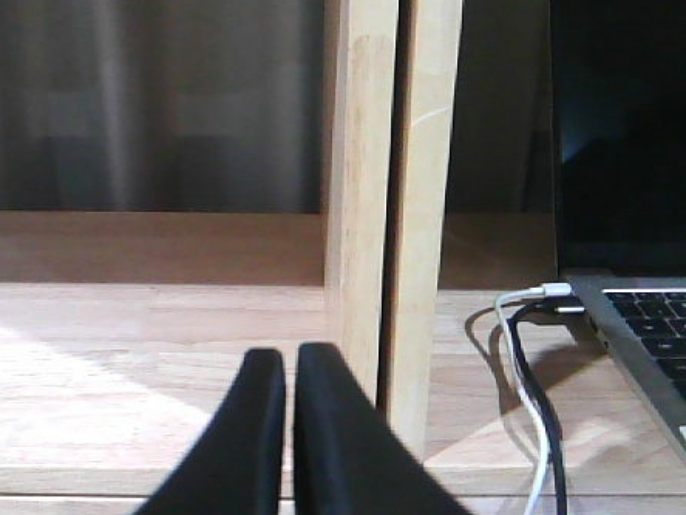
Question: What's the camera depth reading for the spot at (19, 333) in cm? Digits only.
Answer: 43.6

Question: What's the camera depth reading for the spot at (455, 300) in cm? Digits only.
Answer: 52.9

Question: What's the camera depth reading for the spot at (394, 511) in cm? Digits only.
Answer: 7.4

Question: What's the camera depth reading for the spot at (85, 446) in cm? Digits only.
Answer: 35.5

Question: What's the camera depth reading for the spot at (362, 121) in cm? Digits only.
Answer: 29.0

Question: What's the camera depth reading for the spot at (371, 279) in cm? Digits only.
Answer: 32.2

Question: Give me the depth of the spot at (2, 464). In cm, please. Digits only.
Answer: 34.1

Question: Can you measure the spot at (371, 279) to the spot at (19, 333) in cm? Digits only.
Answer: 23.2

